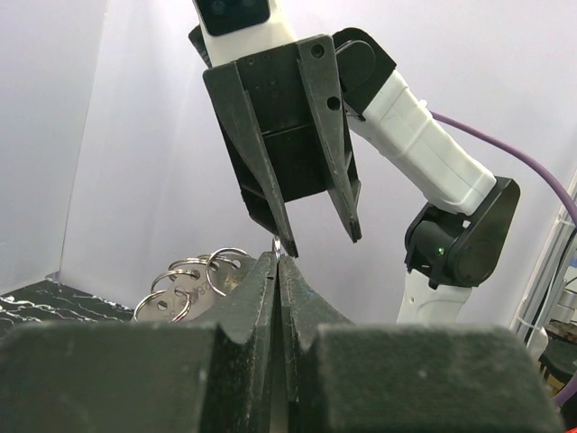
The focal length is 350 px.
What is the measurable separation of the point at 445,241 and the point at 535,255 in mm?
443

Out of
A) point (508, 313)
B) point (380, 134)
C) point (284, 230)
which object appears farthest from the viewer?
point (508, 313)

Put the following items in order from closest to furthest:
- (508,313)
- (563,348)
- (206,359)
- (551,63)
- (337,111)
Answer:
(206,359)
(337,111)
(551,63)
(508,313)
(563,348)

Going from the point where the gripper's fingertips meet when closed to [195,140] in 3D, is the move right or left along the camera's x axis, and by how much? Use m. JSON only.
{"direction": "left", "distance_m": 0.187}

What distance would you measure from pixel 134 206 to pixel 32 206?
20.6 centimetres

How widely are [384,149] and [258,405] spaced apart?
1.110ft

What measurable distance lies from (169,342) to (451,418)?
0.99 inches

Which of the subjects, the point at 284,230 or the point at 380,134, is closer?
the point at 284,230

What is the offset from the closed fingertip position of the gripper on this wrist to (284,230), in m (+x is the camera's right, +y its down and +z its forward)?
(0.003, -0.012, 0.038)

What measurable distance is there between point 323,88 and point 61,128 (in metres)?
0.76

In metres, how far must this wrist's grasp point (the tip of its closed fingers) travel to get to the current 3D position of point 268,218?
0.08

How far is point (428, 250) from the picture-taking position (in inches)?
16.50

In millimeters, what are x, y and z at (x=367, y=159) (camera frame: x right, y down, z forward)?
(173, -122, 715)

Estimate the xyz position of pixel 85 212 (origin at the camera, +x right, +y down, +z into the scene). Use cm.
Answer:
(-48.1, -1.7, 85.8)

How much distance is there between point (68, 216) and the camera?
86.7cm

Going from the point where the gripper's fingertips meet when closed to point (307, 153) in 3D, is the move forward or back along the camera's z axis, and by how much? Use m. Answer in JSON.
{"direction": "forward", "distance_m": 0.092}

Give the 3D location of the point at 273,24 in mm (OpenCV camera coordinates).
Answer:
(-5, -123, 221)

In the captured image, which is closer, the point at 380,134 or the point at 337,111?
the point at 337,111

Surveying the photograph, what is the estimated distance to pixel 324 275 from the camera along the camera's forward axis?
2.519 feet

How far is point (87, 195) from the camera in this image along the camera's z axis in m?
0.85

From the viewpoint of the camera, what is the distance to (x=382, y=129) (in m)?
0.34

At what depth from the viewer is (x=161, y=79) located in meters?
0.77

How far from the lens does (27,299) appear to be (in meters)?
0.74

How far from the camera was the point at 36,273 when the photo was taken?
824 mm

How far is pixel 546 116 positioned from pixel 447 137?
1.498 feet

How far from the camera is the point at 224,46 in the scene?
22.5 centimetres

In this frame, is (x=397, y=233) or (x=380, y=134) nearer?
(x=380, y=134)
